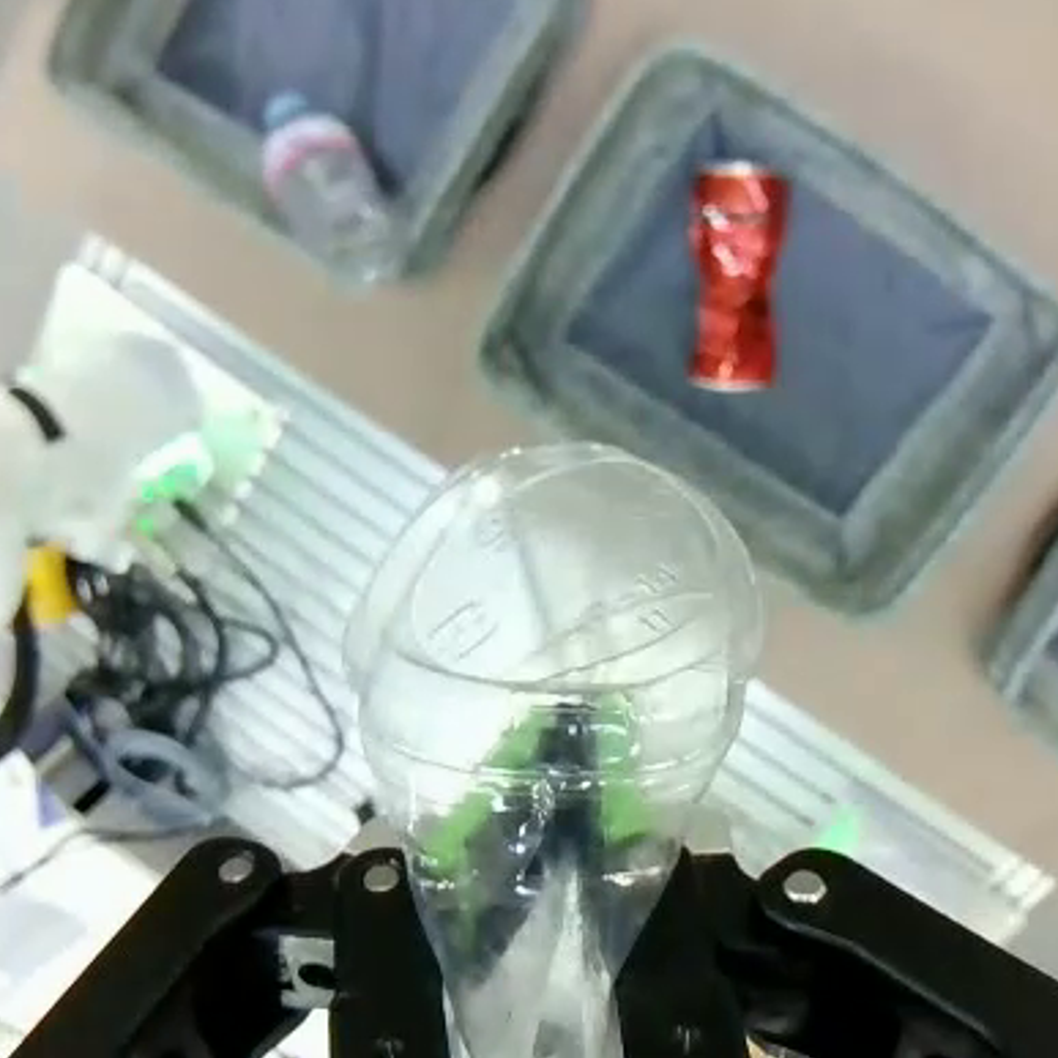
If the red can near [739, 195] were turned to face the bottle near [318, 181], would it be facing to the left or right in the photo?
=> left
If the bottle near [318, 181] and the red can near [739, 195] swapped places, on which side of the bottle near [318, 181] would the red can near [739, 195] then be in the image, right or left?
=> left
